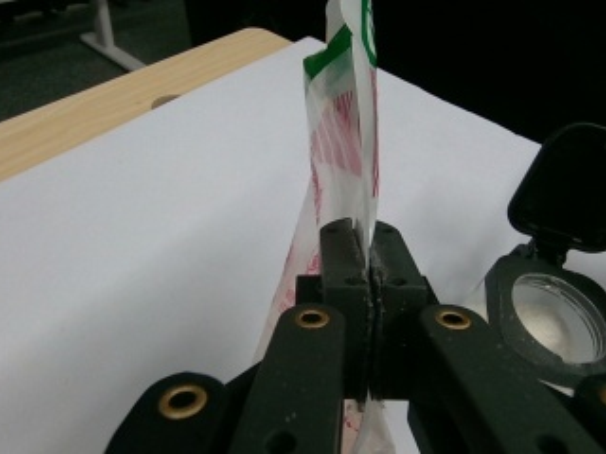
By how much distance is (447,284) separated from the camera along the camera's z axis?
33.2 cm

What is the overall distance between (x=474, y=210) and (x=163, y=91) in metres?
0.372

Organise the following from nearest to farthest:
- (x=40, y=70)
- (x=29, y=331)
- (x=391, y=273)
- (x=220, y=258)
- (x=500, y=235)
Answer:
(x=391, y=273)
(x=29, y=331)
(x=220, y=258)
(x=500, y=235)
(x=40, y=70)

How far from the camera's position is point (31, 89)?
158.2cm

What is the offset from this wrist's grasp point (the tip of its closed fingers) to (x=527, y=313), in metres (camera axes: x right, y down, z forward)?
(0.114, 0.042, 0.116)

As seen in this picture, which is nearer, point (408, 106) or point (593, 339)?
point (593, 339)

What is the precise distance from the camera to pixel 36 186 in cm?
33.6

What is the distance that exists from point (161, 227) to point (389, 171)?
22.6cm

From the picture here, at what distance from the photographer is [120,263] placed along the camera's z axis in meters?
0.301

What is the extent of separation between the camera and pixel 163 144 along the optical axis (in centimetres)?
39.4

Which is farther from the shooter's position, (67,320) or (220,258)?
(220,258)

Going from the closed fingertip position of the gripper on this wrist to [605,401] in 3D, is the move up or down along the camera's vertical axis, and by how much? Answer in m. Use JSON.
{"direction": "down", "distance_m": 0.016}

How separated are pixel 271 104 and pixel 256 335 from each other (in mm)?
279

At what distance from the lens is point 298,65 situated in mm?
531

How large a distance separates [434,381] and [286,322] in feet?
0.086

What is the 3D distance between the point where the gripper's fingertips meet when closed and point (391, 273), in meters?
0.027

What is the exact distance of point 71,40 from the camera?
183.4 cm

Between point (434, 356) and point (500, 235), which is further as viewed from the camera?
point (500, 235)

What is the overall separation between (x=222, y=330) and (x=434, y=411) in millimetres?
226

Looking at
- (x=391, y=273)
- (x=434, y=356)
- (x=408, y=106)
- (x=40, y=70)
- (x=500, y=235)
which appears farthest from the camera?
(x=40, y=70)

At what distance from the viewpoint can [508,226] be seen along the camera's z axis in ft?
1.286

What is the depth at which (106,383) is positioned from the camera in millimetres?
245

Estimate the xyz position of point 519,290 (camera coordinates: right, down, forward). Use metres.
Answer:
(0.128, 0.038, 0.237)

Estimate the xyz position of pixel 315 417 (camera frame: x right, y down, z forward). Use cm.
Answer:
(0.2, 2.4, 5.2)

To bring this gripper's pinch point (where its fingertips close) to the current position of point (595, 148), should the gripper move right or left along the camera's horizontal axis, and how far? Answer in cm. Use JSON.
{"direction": "right", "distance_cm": 14.6}

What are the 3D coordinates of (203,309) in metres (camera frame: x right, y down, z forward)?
(-0.068, 0.057, 0.286)

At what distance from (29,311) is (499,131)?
51.2cm
